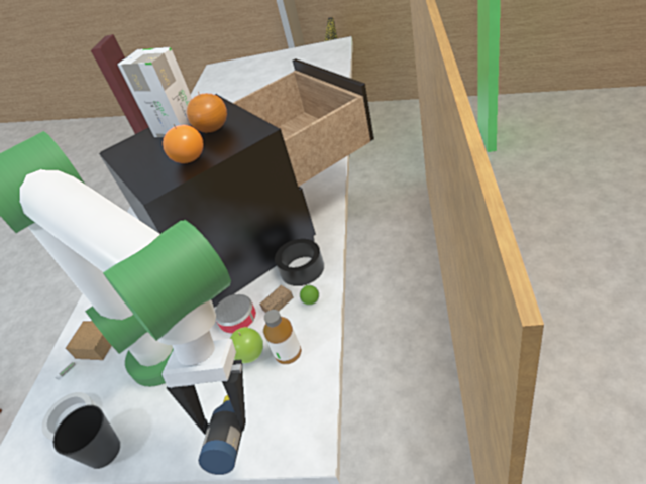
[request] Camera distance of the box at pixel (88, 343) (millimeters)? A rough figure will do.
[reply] 1049 mm.
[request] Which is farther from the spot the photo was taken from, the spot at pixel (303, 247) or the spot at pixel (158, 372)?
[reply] The spot at pixel (303, 247).
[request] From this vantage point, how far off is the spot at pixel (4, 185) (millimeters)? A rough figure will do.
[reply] 636 mm.
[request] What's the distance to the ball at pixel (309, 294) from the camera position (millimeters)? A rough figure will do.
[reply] 1023 mm.
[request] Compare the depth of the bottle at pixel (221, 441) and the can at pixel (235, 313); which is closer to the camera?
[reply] The bottle.
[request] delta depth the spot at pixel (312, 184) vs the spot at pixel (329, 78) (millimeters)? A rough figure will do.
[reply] 211 mm.
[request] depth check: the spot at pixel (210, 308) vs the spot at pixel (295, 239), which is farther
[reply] The spot at pixel (295, 239).
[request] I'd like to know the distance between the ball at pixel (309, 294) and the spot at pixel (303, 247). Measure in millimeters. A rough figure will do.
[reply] 153 mm.
